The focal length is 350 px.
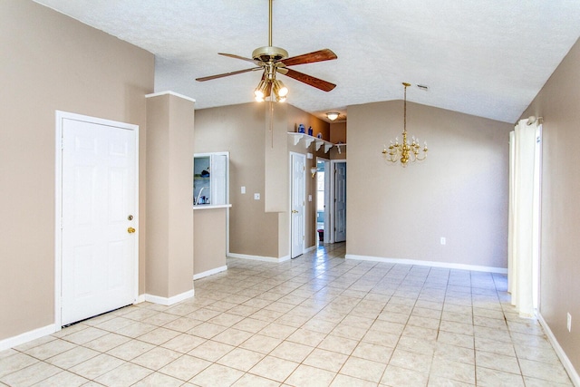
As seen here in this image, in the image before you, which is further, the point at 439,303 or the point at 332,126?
the point at 332,126

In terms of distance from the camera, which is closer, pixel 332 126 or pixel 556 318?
pixel 556 318

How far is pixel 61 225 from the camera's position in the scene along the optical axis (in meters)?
3.24

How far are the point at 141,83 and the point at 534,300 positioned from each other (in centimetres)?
495

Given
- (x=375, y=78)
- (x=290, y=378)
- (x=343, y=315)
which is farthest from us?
(x=375, y=78)

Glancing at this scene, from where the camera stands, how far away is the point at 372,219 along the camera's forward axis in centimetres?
642

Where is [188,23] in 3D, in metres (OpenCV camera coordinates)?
(-0.97, -1.63, 3.35)

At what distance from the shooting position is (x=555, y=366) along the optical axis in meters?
2.63

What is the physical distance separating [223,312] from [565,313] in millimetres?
3043

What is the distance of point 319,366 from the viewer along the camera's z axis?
262 cm

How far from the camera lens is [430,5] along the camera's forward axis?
2.43 meters

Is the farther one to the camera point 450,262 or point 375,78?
point 450,262

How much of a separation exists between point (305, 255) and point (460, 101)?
12.8 ft

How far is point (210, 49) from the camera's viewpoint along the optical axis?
395cm

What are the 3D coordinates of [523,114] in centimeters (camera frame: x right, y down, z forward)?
(307, -104, 461)

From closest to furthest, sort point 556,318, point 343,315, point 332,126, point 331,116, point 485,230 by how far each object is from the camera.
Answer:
point 556,318 → point 343,315 → point 485,230 → point 331,116 → point 332,126

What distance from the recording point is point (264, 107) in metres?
6.21

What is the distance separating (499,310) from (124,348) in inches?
151

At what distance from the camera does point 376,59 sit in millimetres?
4016

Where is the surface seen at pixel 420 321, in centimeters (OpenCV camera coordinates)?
(133, 129, 354)

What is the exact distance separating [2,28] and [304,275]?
4.41 meters

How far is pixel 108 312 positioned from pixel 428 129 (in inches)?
214

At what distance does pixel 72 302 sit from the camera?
336 centimetres
